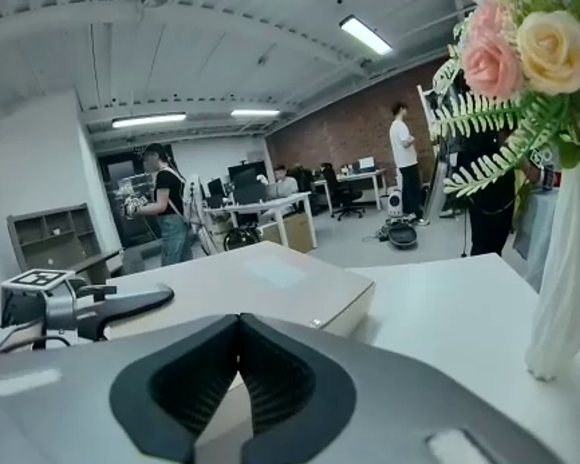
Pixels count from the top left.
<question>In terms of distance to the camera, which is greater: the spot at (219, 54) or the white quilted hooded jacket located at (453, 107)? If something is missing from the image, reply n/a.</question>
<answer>n/a</answer>
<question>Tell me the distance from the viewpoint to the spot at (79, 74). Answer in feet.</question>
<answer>~4 feet</answer>
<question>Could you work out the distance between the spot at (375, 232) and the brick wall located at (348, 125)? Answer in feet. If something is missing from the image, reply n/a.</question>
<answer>~9 feet</answer>
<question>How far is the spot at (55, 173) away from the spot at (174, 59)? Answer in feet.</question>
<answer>~7 feet</answer>
